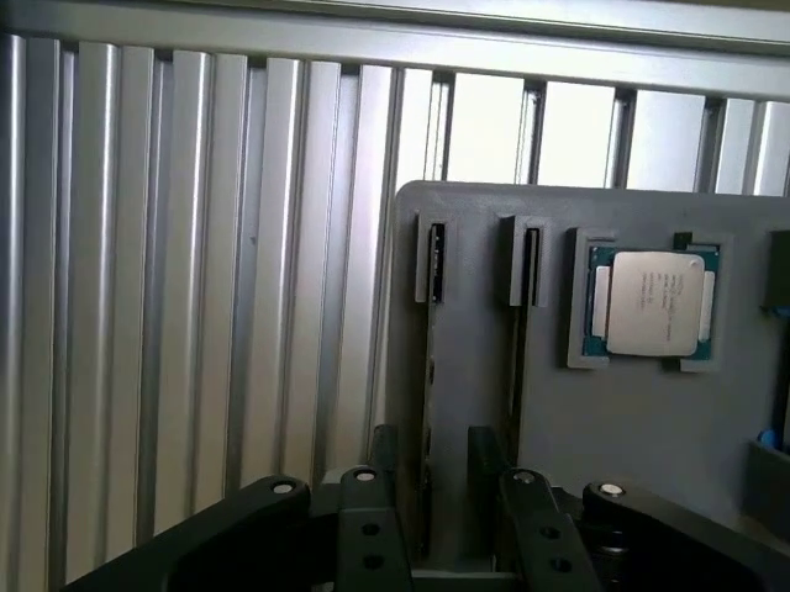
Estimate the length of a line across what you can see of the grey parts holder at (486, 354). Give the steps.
True span ≈ 17.0 cm
Opposite edges: (387, 373), (775, 387)
Span in pixels = √((775 - 387)² + (387 - 373)²) = 388 px
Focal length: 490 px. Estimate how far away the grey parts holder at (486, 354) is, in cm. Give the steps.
Distance = focal length × true span / span in pixels = 490 × 17.0 / 388 = 21.5 cm
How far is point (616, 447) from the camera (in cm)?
21.2
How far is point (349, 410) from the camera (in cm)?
21.8
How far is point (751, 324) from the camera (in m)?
0.208
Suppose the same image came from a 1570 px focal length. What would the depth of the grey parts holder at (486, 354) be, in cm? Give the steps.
Distance = focal length × true span / span in pixels = 1570 × 17.0 / 388 = 68.8 cm
